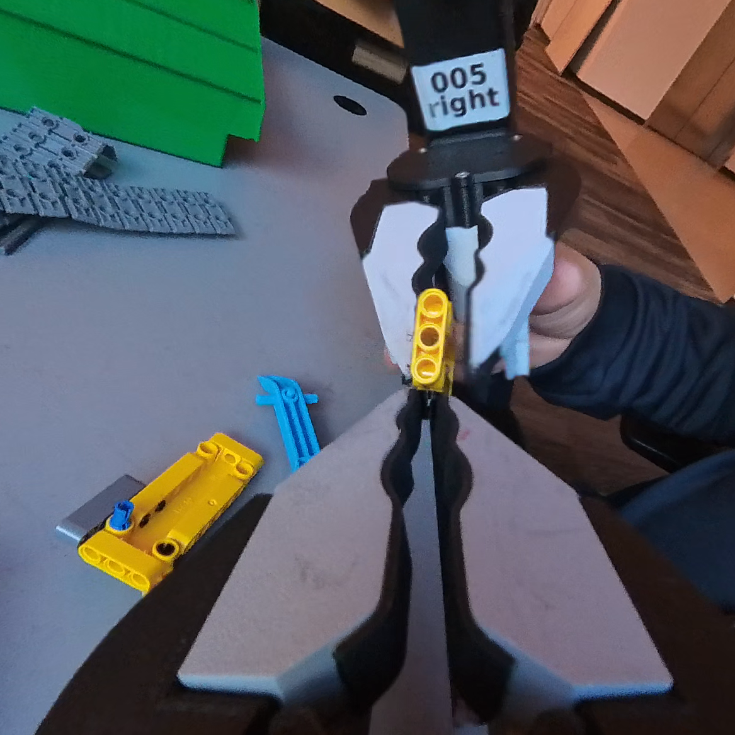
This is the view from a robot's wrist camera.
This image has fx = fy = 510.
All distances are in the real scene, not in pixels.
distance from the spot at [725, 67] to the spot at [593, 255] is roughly 3.84 meters
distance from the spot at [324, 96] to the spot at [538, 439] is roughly 1.11 meters
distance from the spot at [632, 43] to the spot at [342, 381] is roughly 5.94 meters
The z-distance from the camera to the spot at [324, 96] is 0.56 meters.
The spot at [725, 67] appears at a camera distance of 4.86 meters.
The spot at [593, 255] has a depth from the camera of 2.60 meters.
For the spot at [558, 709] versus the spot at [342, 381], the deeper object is the spot at [342, 381].
